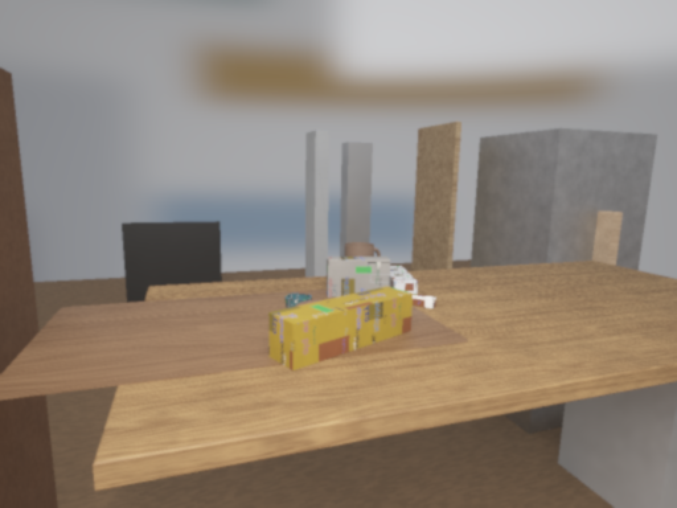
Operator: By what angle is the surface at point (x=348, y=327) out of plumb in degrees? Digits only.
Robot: 0
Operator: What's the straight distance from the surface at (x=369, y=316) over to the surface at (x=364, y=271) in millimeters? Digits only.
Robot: 271
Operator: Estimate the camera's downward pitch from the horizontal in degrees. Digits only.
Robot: 10
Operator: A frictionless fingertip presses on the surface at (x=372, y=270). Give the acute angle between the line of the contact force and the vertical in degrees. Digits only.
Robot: 90
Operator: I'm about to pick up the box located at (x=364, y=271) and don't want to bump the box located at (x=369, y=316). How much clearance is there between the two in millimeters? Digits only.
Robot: 163
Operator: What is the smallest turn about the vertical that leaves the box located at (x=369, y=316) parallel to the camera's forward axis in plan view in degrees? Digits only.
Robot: 48
